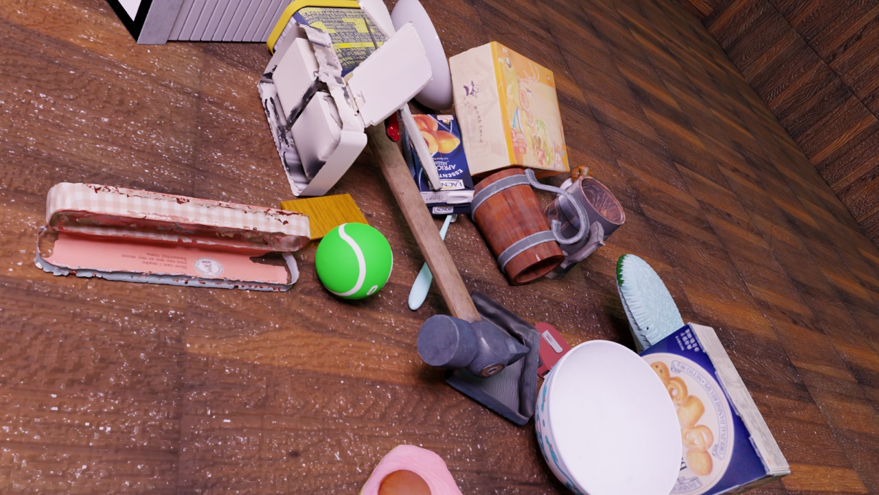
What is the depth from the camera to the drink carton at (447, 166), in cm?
71.3
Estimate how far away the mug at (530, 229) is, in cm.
70.9
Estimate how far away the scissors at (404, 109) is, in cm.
64.1
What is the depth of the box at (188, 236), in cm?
45.7
